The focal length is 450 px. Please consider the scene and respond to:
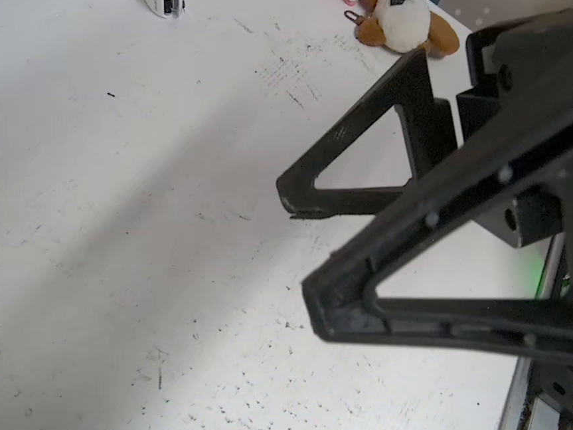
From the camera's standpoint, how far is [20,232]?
27.8 cm

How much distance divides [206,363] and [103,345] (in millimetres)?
60

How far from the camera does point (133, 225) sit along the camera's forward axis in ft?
0.987

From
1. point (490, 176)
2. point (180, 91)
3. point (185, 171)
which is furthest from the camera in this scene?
point (180, 91)

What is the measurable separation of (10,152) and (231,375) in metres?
0.198

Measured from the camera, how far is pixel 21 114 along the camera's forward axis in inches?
12.65

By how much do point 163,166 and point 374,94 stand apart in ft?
0.622

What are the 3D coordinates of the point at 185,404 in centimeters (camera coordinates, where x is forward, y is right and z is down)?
(25.1, -5.9, 10.3)

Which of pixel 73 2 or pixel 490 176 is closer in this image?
pixel 490 176

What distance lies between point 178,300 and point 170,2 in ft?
0.820

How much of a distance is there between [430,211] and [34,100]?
324 mm

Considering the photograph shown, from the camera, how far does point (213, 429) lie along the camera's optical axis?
24.8 cm

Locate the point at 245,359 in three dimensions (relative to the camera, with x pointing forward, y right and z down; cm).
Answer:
(27.4, -2.5, 8.5)

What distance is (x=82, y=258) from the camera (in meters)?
0.281

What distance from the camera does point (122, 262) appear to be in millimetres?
286

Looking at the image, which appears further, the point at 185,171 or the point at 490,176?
the point at 185,171

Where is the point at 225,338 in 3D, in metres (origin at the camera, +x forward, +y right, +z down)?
(0.277, -0.039, 0.074)

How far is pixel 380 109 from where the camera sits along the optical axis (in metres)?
0.189

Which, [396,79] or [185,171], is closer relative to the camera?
[396,79]

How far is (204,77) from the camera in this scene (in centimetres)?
38.7

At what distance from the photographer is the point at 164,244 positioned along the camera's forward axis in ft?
0.984

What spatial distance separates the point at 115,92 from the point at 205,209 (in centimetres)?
11.1

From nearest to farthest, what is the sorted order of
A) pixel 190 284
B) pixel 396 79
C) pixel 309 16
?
1. pixel 396 79
2. pixel 190 284
3. pixel 309 16
